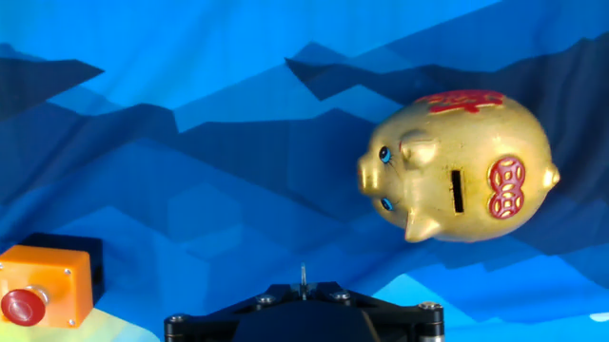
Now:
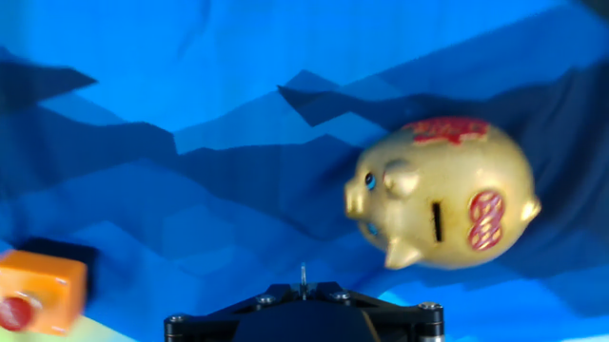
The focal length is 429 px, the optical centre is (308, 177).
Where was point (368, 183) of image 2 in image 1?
[383, 157]
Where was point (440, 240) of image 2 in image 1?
[460, 210]
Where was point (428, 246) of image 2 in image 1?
[448, 217]
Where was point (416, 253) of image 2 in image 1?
[436, 224]
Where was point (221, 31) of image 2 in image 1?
[223, 8]
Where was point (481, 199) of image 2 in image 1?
[501, 165]
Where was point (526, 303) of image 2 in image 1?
[545, 278]
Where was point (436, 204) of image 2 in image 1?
[455, 173]
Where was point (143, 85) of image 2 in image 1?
[145, 66]
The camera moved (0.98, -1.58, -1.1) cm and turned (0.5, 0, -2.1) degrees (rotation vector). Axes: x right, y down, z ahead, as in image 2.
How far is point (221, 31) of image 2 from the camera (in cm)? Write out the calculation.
Same point in image 1: (223, 8)
Lens distortion: small
Without the rotation = (223, 8) rotated by (-0.5, 0, 2.1) degrees = (229, 9)
Disparity in y = 9 - 31 = -22 px
Pixels from centre = 9 - 177 = -168 px
Depth = (focal length * move down - pixels from centre * move ahead) / disparity = (429 * (-1.58) - (-168) * (-1.1)) / (-22) = (-677.82 - 184.8) / (-22) = -862.62 / (-22) = 39.2 cm
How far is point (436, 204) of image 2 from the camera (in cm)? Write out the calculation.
Same point in image 1: (455, 173)
Lens distortion: small
Without the rotation = (455, 173) rotated by (-0.5, 0, 2.1) degrees = (455, 182)
Disparity in y = 182 - 204 = -22 px
Pixels from centre = 182 - 177 = 5 px
Depth = (focal length * move down - pixels from centre * move ahead) / disparity = (429 * (-1.58) - 5 * (-1.1)) / (-22) = (-677.82 - (-5.5)) / (-22) = -672.32 / (-22) = 30.6 cm
